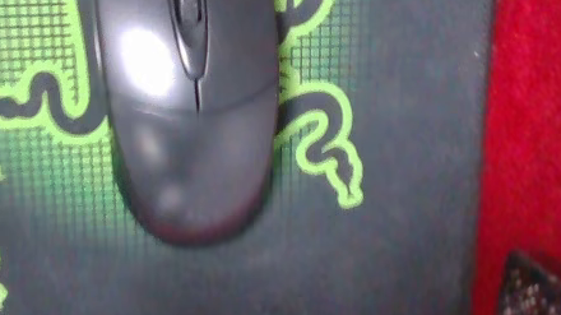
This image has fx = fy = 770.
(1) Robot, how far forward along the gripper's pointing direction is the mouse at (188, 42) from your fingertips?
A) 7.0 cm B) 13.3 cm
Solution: B) 13.3 cm
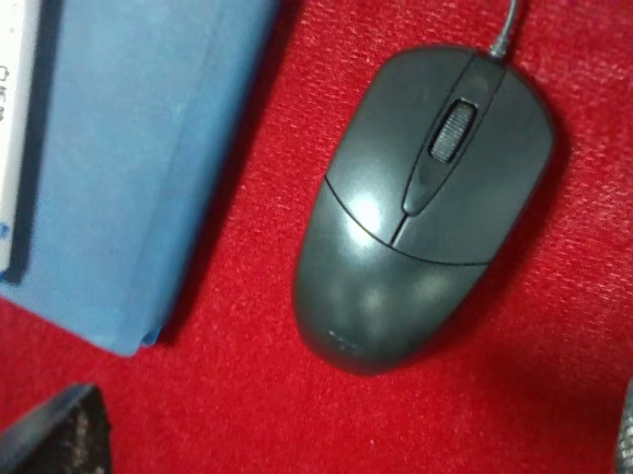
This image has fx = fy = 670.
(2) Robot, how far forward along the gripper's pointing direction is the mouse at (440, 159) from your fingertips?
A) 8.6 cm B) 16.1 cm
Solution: A) 8.6 cm
